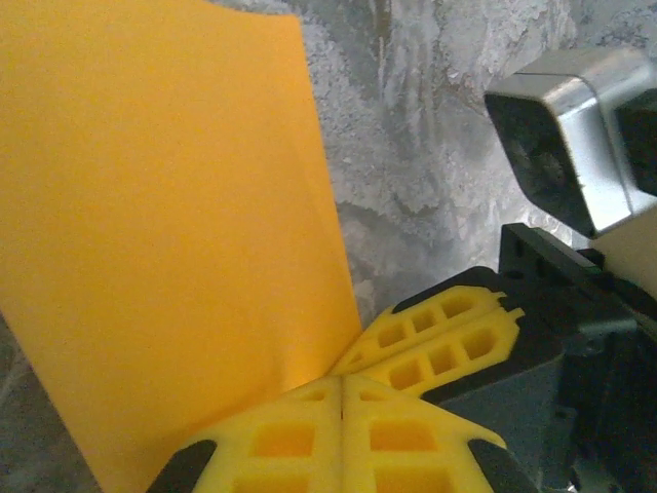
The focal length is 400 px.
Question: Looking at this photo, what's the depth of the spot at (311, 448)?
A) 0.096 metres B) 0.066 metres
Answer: B

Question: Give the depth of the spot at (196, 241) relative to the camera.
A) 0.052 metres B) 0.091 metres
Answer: B

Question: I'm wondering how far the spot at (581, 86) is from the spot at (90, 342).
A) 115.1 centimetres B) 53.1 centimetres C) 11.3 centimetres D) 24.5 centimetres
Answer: C

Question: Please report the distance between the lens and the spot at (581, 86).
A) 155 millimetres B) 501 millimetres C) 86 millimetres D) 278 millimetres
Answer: C

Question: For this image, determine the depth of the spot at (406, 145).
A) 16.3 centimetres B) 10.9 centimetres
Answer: A

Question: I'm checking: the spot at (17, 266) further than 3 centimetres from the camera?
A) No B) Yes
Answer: B

